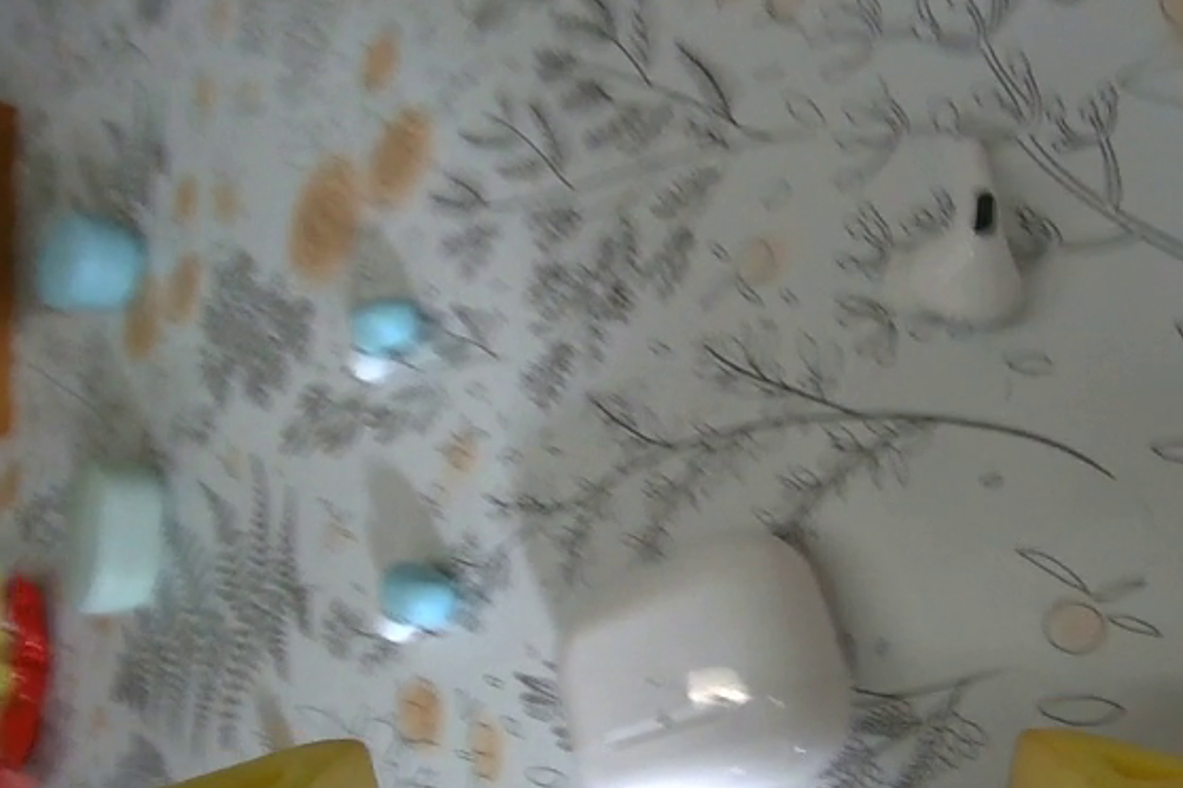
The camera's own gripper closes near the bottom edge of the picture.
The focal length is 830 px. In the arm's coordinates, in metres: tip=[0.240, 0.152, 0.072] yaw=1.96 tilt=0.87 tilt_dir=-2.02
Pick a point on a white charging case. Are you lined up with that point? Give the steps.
White charging case: at (700, 678)
Where the gripper would land if it went straight down: (910, 717)
Gap right in the image: about -0.028 m
Gap up in the image: about 0.007 m
Image right, in the arm's axes = (cos(yaw), sin(yaw)) = (cos(1.96), sin(1.96)) = (-0.379, 0.925)
Image up, in the arm's axes = (-sin(yaw), cos(yaw)) = (-0.925, -0.379)
Move = gap right * image right + gap up * image up = -0.028 * (-0.379, 0.925) + 0.007 * (-0.925, -0.379) = (0.004, -0.029) m
Target = tip + move = (0.240, 0.152) + (0.004, -0.029) = (0.244, 0.123) m
Length of the move = sqrt(0.004^2 + (-0.029)^2) = 0.029 m
Lined up (within 0.02 m)? 0.029 >= 0.02, so no
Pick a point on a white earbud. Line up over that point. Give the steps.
White earbud: at (957, 253)
Where the gripper would land if it went straight down: (910, 717)
Gap right in the image: about 0.019 m
Gap up in the image: about 0.073 m
Image right, in the arm's axes = (cos(yaw), sin(yaw)) = (cos(1.96), sin(1.96)) = (-0.379, 0.925)
Image up, in the arm's axes = (-sin(yaw), cos(yaw)) = (-0.925, -0.379)
Move = gap right * image right + gap up * image up = 0.019 * (-0.379, 0.925) + 0.073 * (-0.925, -0.379) = (-0.075, -0.010) m
Target = tip + move = (0.240, 0.152) + (-0.075, -0.010) = (0.165, 0.142) m
Length of the move = sqrt((-0.075)^2 + (-0.010)^2) = 0.076 m
Lined up before the move (within 0.02 m)? 0.076 >= 0.02, so no
